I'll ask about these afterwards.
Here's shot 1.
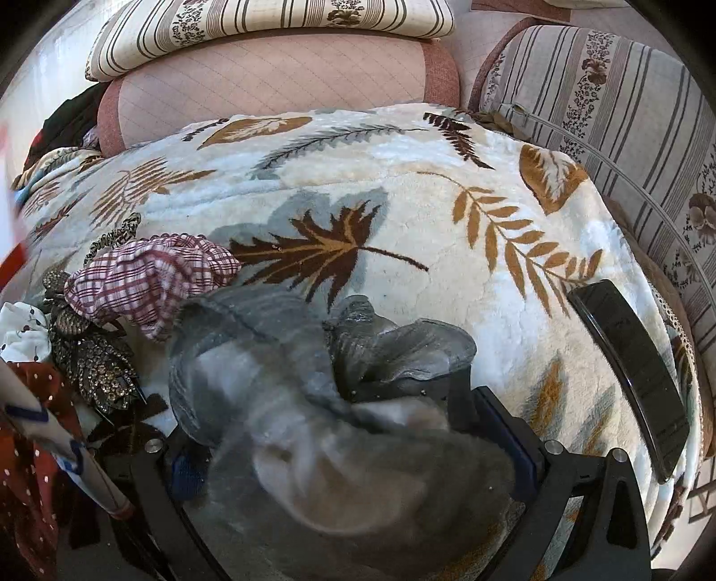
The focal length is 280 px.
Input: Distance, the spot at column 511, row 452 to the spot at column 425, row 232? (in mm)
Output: The spot at column 511, row 452 and the spot at column 425, row 232 sit about 142 millimeters from each other.
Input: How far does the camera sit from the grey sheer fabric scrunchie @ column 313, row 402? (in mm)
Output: The estimated depth of the grey sheer fabric scrunchie @ column 313, row 402 from the camera is 65 millimeters.
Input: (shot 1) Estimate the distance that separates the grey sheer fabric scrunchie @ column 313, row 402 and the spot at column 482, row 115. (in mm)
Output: The actual distance between the grey sheer fabric scrunchie @ column 313, row 402 and the spot at column 482, row 115 is close to 612 millimeters.
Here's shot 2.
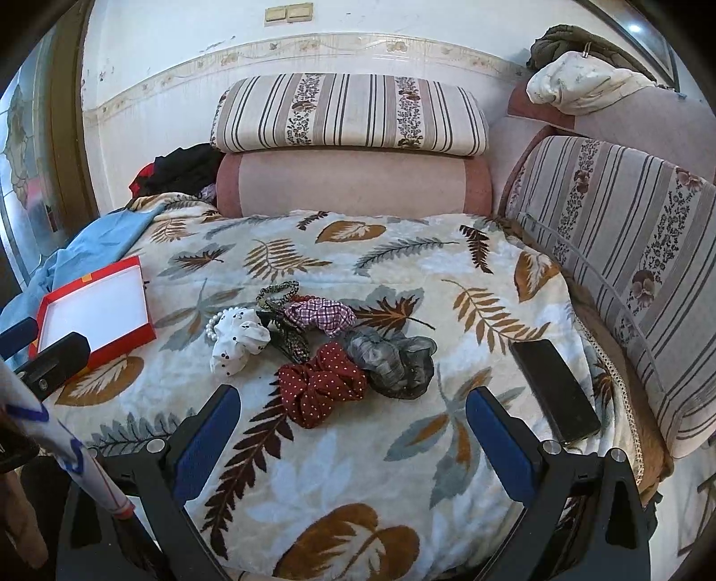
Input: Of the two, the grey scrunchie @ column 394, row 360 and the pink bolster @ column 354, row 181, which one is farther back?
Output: As for the grey scrunchie @ column 394, row 360 and the pink bolster @ column 354, row 181, the farther away is the pink bolster.
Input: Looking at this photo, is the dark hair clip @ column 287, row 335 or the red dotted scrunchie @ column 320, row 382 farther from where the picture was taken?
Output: Between the dark hair clip @ column 287, row 335 and the red dotted scrunchie @ column 320, row 382, the one lying at greater depth is the dark hair clip.
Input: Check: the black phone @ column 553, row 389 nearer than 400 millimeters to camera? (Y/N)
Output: Y
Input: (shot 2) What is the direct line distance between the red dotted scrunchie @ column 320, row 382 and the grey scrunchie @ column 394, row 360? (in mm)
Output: A string stretched from the red dotted scrunchie @ column 320, row 382 to the grey scrunchie @ column 394, row 360 would measure 67 millimeters.
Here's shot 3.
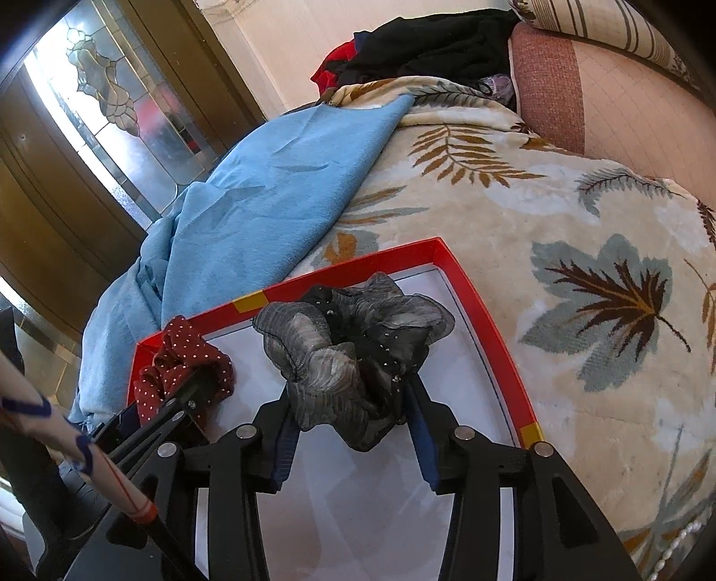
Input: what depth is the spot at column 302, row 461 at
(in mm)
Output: The distance between the lens and the spot at column 302, row 461 is 136 millimeters.
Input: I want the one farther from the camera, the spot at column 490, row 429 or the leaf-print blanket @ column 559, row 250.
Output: Measured from the camera, the farther of the spot at column 490, row 429 and the leaf-print blanket @ column 559, row 250 is the leaf-print blanket @ column 559, row 250.
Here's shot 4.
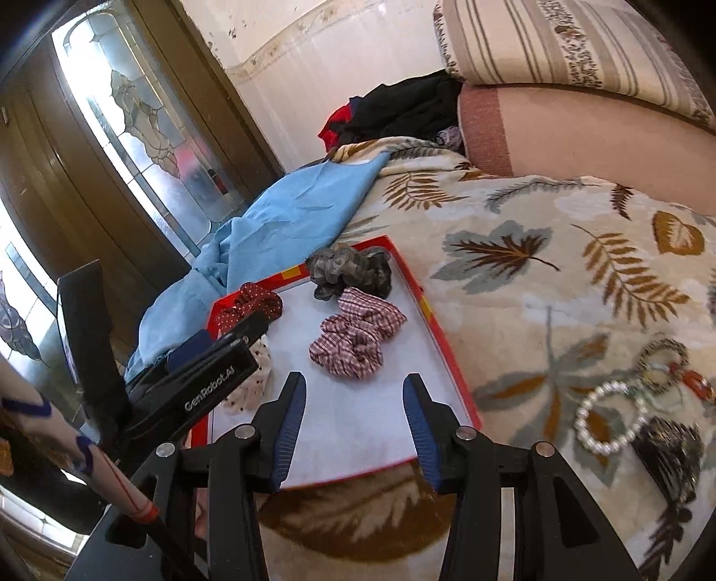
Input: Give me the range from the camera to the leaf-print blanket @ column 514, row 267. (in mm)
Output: The distance from the camera to the leaf-print blanket @ column 514, row 267 is 268 millimeters.
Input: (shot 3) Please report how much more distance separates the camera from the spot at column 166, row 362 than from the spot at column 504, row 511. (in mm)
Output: Behind the spot at column 504, row 511, at a greater camera distance, sits the spot at column 166, row 362, by 61 millimeters.
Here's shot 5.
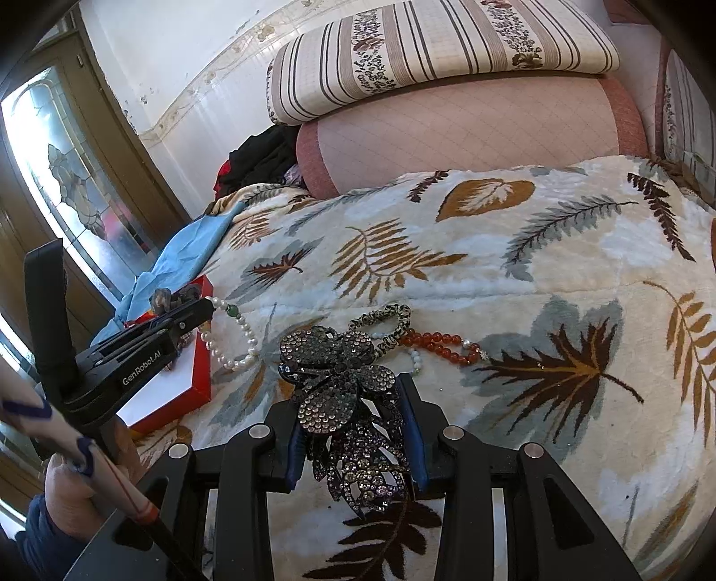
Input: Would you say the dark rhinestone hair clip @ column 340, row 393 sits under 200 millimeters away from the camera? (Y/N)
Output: Y
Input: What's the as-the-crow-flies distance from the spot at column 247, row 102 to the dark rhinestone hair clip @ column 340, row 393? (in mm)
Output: The segment joining the spot at column 247, row 102 and the dark rhinestone hair clip @ column 340, row 393 has a length of 1054 millimeters.
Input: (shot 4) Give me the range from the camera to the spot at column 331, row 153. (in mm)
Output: From the look of it, the spot at column 331, row 153 is 657 millimeters from the camera.
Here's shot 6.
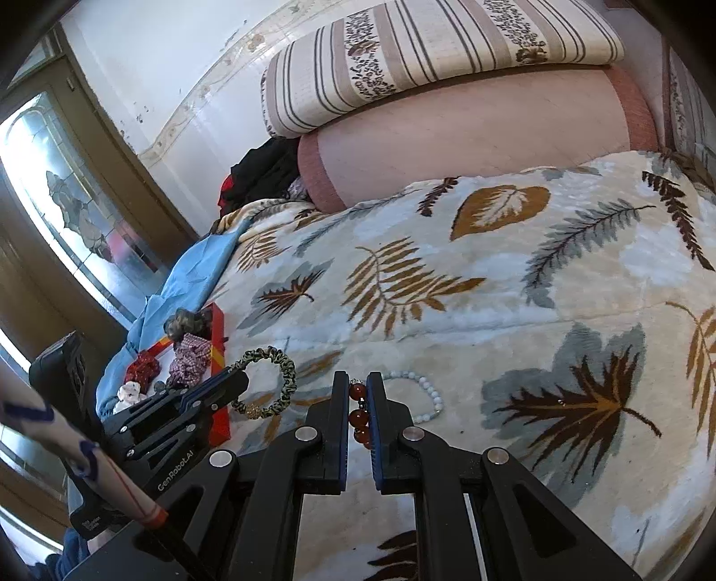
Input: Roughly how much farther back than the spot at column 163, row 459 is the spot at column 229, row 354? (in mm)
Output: Depth-wise, the spot at column 229, row 354 exceeds the spot at column 163, row 459 by 251 millimeters.
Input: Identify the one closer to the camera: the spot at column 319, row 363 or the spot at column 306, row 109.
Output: Between the spot at column 319, row 363 and the spot at column 306, row 109, the one that comes first in depth is the spot at column 319, row 363.
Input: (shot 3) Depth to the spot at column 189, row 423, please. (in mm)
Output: From where the picture was taken, the spot at column 189, row 423 is about 101 millimeters away.
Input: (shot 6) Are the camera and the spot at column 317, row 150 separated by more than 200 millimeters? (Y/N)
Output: Y
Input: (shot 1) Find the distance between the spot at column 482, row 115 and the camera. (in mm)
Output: From the look of it, the spot at column 482, row 115 is 415 millimeters from the camera.
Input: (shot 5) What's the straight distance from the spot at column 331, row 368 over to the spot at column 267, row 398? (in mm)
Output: Measured in 3D, the distance from the spot at column 331, row 368 to the spot at column 267, row 398 is 160 millimeters.
